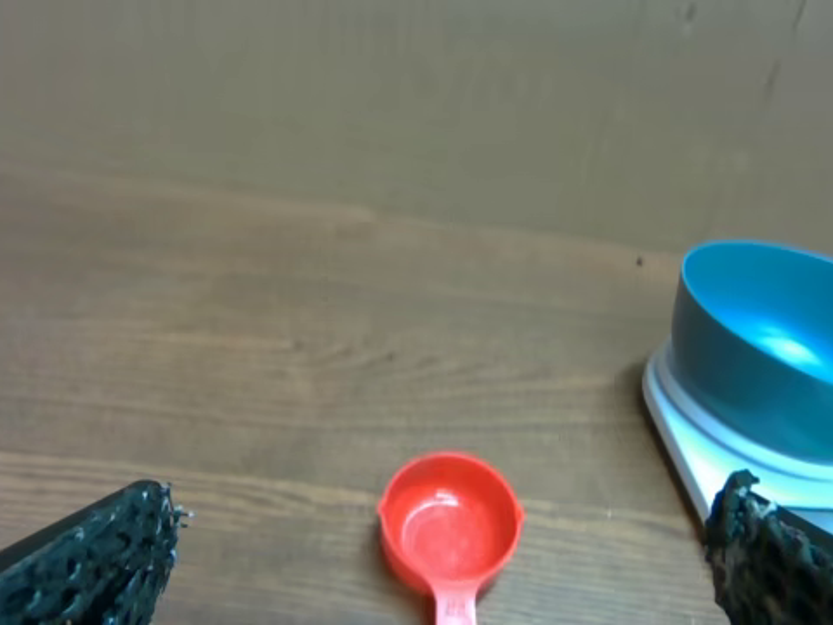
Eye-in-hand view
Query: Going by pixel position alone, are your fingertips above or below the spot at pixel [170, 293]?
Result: The fingertips appear below the spot at pixel [170, 293] in the image.
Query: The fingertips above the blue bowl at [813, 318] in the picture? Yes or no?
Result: No.
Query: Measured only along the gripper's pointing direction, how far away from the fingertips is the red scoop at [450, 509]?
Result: That'd be 0.14 meters.
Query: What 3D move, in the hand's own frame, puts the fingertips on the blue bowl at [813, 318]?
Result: Go 0.25 meters to the right, 0.10 meters down and 0.28 meters forward.
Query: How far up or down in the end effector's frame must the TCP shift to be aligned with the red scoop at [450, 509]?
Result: For the arm to point straight at the red scoop at [450, 509], its up/down shift in gripper coordinates is 0.14 meters down.
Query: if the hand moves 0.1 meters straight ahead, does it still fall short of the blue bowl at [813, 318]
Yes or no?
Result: yes
